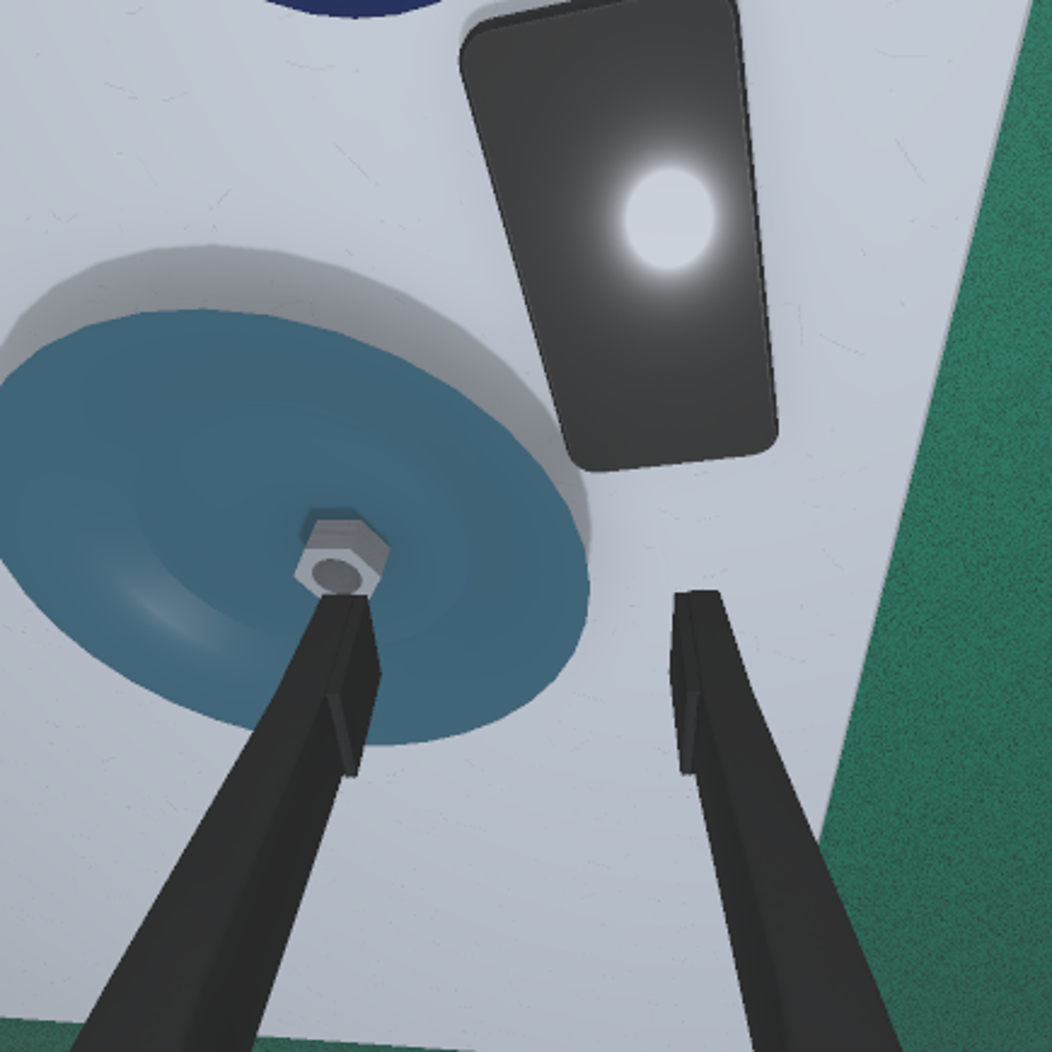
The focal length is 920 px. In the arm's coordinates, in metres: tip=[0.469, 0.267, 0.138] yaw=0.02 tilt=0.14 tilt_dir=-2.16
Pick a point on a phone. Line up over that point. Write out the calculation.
Phone: pixel (632, 218)
Where the gripper would land: (589, 210)
Error right in the image ≈ 0.013 m
Error up in the image ≈ -0.002 m
Image right, in the arm's axes = (cos(yaw), sin(yaw)) = (cos(0.02), sin(0.02)) = (1.000, 0.020)
Image up, in the arm's axes = (-sin(yaw), cos(yaw)) = (-0.020, 1.000)
Move = error right × image right + error up × image up = 0.013 × (1.000, 0.020) + (-0.002) × (-0.020, 1.000) = (0.013, -0.002) m
Target = tip + move = (0.469, 0.267) + (0.013, -0.002) = (0.482, 0.265) m
Length of the move = √(0.013² + (-0.002)²) = 0.013 m
Lined up before the move (within 0.02 m)? 0.013 < 0.02, so yes
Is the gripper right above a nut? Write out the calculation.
Nut: pixel (349, 547)
Where the gripper would land: (589, 210)
Error right in the image ≈ -0.095 m
Error up in the image ≈ -0.137 m
Image right, in the arm's axes = (cos(yaw), sin(yaw)) = (cos(0.02), sin(0.02)) = (1.000, 0.020)
Image up, in the arm's axes = (-sin(yaw), cos(yaw)) = (-0.020, 1.000)
Move = error right × image right + error up × image up = -0.095 × (1.000, 0.020) + (-0.137) × (-0.020, 1.000) = (-0.092, -0.139) m
Target = tip + move = (0.469, 0.267) + (-0.092, -0.139) = (0.377, 0.128) m
Length of the move = √((-0.092)² + (-0.139)²) = 0.167 m
Lined up (within 0.02 m)? 0.167 ≥ 0.02, so no
